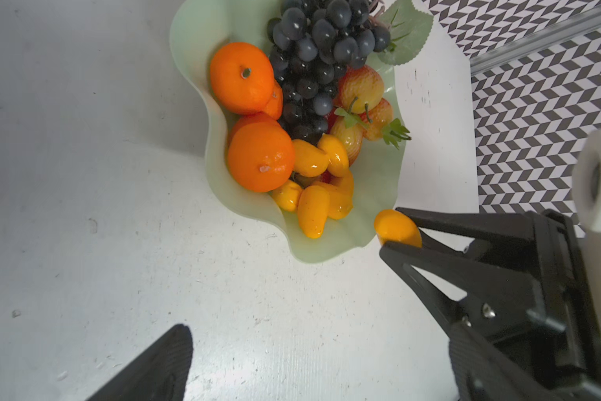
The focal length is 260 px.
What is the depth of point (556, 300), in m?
0.130
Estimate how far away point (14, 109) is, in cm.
13.4
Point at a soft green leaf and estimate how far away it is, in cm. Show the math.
Position in the image: (410, 23)
Edge pixels: (378, 57), (420, 11)
Size in pixels = √((420 − 378)² + (57 − 11)²) = 62 px
Physical size ≈ 5.5 cm
Distance from the camera = focal length × physical size / size in pixels = 260 × 5.5 / 62 = 23.1 cm
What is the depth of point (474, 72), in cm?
72.8
